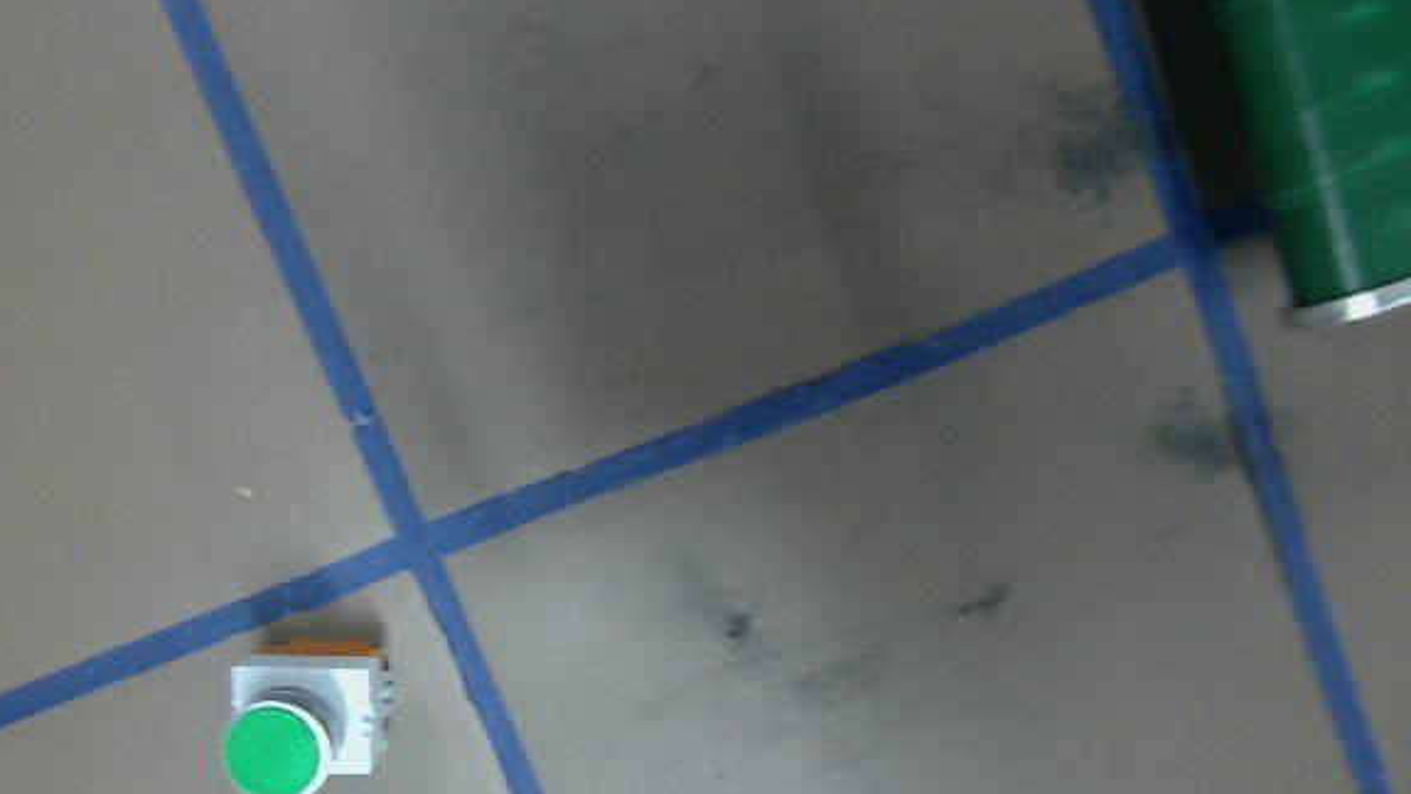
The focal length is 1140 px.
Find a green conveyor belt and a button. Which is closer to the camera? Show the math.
Green conveyor belt: at (1328, 116), depth ~ 25.7 cm
Button: at (291, 733), depth ~ 30.7 cm
Depths: 25.7 < 30.7
Closer: green conveyor belt
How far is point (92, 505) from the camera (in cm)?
33.9
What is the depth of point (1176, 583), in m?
0.343
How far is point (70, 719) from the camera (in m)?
0.348
